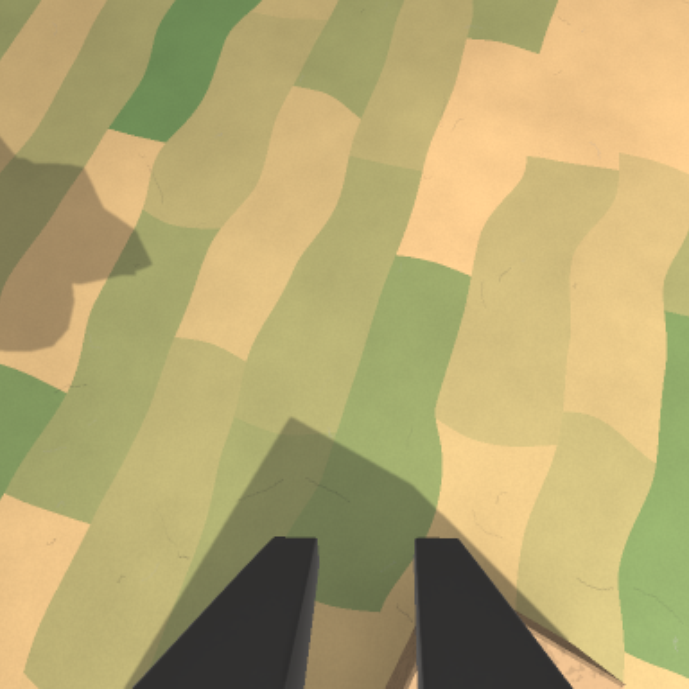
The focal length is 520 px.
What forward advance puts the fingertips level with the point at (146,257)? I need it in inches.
4.7
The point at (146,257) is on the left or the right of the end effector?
left
